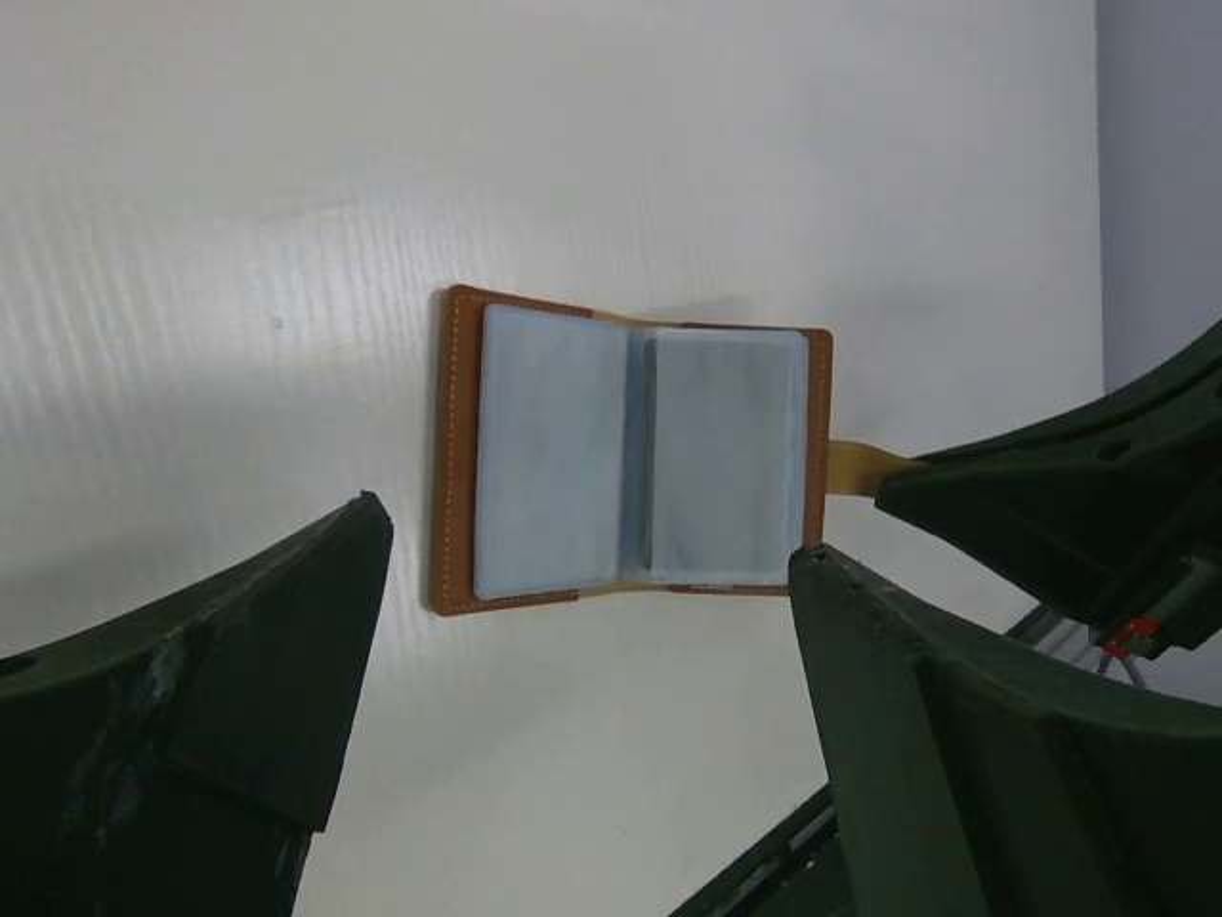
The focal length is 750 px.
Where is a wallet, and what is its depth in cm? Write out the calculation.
Location: (621, 453)
Endpoints: (625, 588), (638, 319)
Size in pixels = √((638 − 625)² + (588 − 319)²) = 269 px
True size ≈ 9.9 cm
Depth = focal length × true size / size in pixels = 750 × 9.9 / 269 = 27.6 cm
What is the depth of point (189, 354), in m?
0.189
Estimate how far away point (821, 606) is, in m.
0.126
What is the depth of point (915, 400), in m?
0.429
